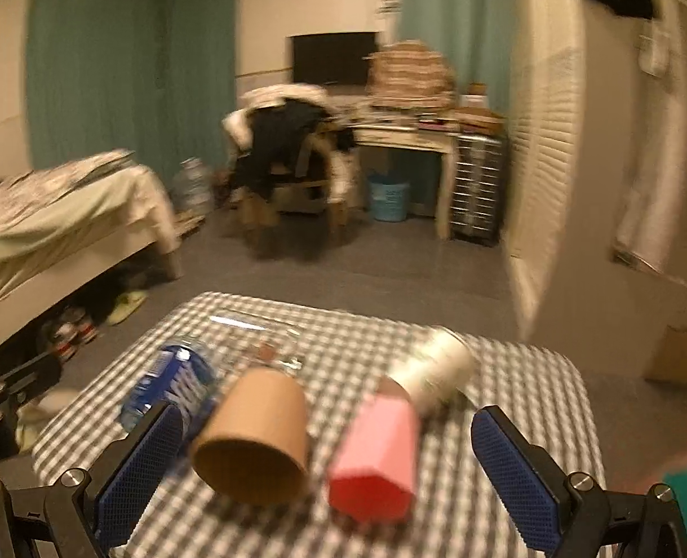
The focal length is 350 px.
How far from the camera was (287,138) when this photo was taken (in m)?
1.423

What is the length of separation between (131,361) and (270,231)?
1.914 meters

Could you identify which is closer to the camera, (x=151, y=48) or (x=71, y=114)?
(x=71, y=114)

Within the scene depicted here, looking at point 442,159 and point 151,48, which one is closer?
point 442,159

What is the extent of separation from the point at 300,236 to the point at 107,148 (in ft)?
6.649

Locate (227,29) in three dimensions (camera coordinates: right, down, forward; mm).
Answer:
(-1003, -2285, 2415)

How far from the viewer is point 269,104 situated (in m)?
1.397

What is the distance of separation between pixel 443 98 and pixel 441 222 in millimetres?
855

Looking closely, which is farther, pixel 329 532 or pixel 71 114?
pixel 71 114

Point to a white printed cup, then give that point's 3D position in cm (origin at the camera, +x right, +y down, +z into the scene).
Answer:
(436, 372), at (8.6, 8.4, 30.3)

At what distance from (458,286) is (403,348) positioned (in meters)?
1.338

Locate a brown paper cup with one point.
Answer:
(253, 448)

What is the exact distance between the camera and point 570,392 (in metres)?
0.332

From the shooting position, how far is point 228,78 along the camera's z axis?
264.3 cm

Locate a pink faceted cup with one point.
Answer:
[377,462]

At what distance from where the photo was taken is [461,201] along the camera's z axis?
6.727ft

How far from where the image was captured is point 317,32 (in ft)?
7.194

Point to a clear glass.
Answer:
[267, 344]

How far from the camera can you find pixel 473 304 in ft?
4.925

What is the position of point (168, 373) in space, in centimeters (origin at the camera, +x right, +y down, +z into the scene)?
(-15.6, 8.3, 27.5)

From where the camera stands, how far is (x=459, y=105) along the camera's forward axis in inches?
82.40
